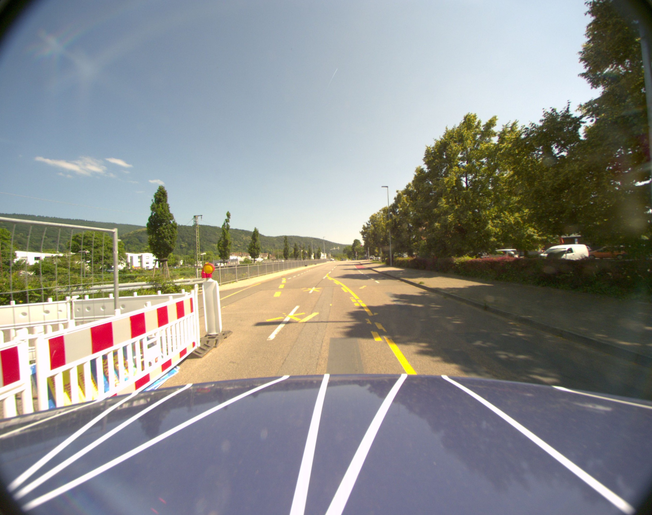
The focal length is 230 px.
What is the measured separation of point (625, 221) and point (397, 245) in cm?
2234

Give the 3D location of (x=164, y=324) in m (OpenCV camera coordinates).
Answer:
(-2.29, 0.90, 3.22)

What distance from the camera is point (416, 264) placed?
2010 centimetres

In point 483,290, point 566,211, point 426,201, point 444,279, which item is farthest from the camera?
point 426,201

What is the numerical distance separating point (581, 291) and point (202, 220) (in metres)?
40.9

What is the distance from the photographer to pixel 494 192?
15239mm

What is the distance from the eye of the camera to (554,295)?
283 inches

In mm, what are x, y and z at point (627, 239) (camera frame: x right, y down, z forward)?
(9689, -652, 7376)

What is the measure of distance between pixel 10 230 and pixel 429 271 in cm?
10061

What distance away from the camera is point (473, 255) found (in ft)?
58.9

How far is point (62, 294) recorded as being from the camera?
28.0 ft

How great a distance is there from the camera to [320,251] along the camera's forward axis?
250 feet

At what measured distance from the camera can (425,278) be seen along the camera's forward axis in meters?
14.5

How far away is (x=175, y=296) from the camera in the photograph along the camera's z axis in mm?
11155

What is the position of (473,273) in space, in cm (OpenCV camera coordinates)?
(746, 68, 1166)

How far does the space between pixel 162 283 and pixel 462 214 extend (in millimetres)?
17744

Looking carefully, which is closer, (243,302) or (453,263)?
(243,302)

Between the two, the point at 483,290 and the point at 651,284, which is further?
the point at 483,290

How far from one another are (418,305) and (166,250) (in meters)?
13.5

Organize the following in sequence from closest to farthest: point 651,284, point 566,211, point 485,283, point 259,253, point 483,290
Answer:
1. point 651,284
2. point 566,211
3. point 483,290
4. point 485,283
5. point 259,253

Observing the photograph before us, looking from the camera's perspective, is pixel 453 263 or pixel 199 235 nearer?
pixel 453 263

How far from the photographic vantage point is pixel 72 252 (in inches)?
2789

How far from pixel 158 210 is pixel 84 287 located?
5435 mm
